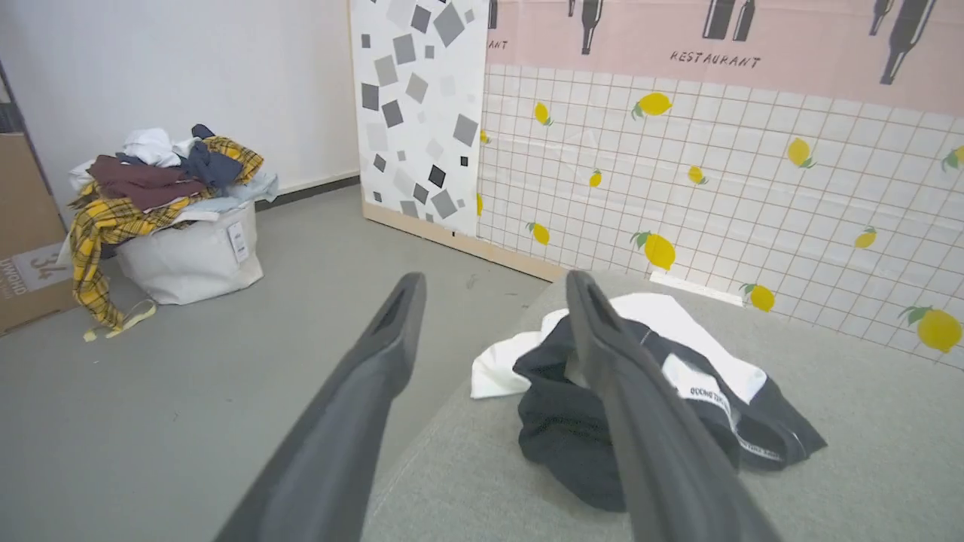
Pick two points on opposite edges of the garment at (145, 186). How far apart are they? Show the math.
True size ≈ 22.2 cm
Opposite edges: (94, 178), (190, 194)
Size in the image = √((190 − 94)² + (194 − 178)²) = 97 px
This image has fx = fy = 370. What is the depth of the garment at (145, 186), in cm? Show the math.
Distance from the camera = focal length × true size ÷ size in the image = 370 × 22.2 ÷ 97 = 84.7 cm
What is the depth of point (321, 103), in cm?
165.6
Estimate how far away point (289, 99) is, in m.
1.54
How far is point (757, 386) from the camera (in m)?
0.30
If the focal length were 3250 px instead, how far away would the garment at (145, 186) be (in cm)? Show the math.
Distance from the camera = focal length × true size ÷ size in the image = 3250 × 22.2 ÷ 97 = 743.8 cm
